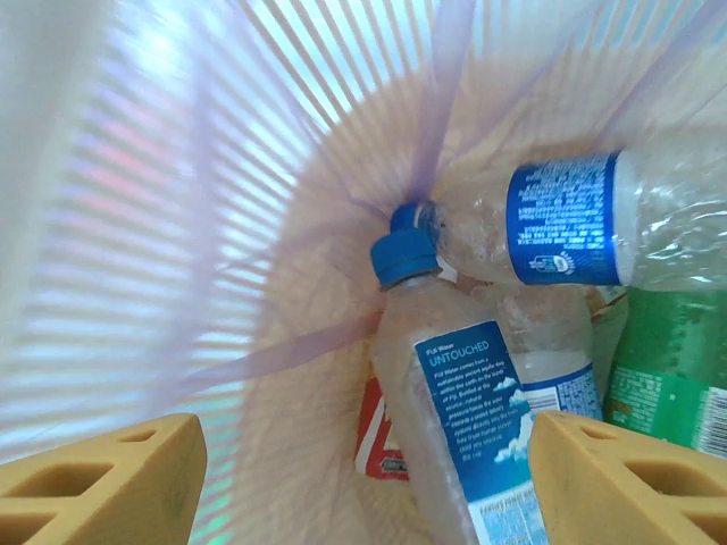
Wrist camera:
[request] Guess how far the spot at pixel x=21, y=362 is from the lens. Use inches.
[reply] Looks like 3.2 in.
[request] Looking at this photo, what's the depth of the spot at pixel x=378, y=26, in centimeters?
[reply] The spot at pixel x=378, y=26 sits about 12.9 cm away.
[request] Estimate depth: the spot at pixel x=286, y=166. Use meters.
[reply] Estimated at 0.147 m.
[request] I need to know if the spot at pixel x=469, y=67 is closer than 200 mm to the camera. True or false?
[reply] True.
